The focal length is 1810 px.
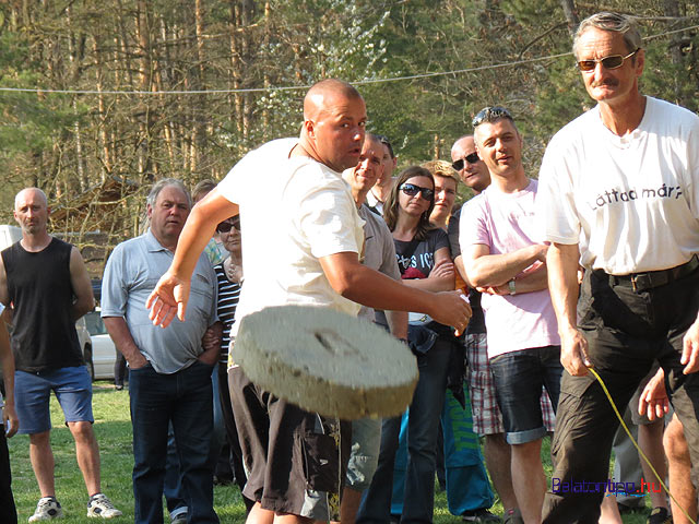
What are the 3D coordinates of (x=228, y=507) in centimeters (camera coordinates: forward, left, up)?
(1275, 85, -173)

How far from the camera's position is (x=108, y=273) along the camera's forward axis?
11.4m

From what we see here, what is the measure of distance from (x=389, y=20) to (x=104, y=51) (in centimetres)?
871

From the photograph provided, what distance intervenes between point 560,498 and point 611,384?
547mm

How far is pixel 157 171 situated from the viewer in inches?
1940

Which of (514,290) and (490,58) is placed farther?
(490,58)

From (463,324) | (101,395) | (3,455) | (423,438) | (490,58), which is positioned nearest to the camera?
(463,324)

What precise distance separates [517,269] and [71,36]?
142 feet

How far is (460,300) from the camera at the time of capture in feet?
21.8

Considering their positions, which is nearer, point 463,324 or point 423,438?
point 463,324

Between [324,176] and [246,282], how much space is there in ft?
2.00

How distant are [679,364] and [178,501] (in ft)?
17.8

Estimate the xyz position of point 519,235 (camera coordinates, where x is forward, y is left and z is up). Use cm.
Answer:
(984, -92, 15)

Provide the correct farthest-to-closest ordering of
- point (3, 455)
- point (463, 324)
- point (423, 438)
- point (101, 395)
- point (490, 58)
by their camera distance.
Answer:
1. point (490, 58)
2. point (101, 395)
3. point (423, 438)
4. point (3, 455)
5. point (463, 324)

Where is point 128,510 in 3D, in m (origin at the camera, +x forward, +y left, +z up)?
(13.24, 1.62, -1.82)

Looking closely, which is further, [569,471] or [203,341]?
[203,341]

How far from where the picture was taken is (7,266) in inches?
529

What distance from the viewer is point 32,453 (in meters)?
13.0

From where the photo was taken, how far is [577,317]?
7917mm

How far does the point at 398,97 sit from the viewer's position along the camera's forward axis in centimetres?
5480

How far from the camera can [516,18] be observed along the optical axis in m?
39.5

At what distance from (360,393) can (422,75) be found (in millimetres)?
47796

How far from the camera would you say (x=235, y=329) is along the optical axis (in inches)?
268
